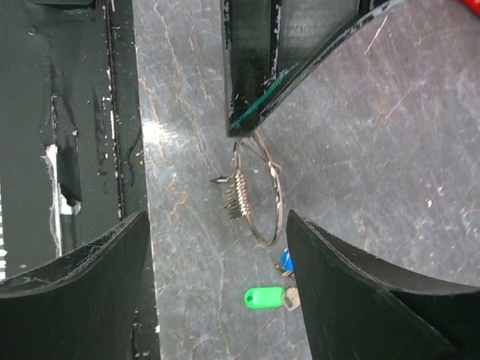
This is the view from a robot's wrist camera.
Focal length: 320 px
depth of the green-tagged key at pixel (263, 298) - 35.2cm
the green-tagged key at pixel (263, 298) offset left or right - right by 4.8cm
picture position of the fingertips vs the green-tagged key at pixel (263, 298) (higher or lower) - higher
